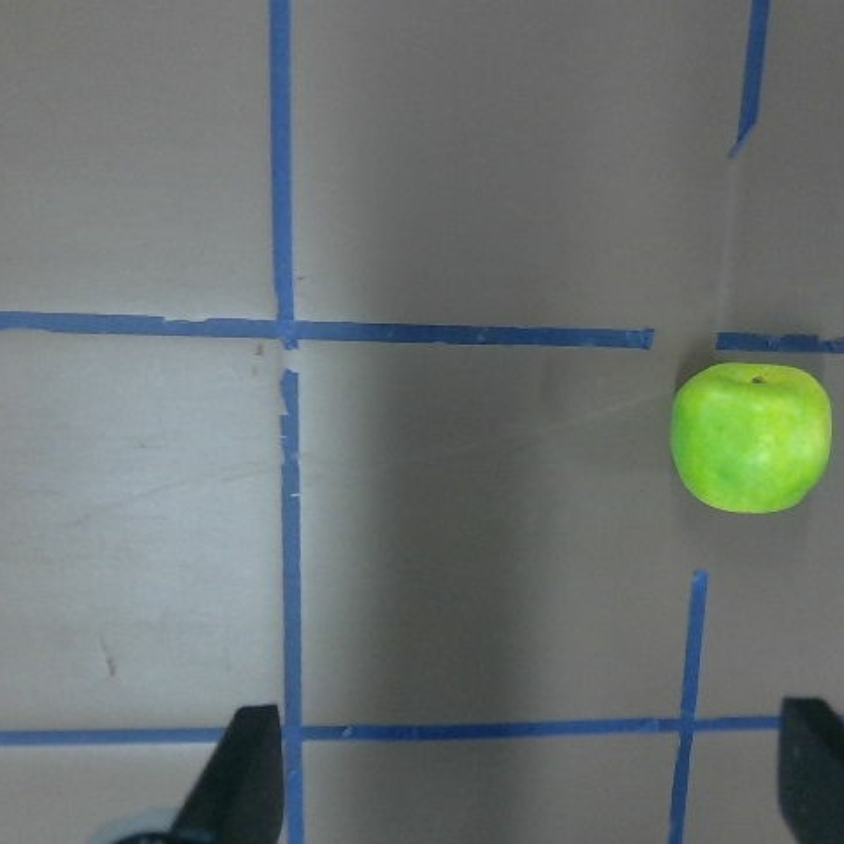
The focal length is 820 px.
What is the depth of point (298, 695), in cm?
47.6
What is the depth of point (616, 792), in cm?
50.9
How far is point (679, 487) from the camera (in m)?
0.470
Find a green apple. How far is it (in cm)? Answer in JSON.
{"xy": [751, 422], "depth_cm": 39.1}
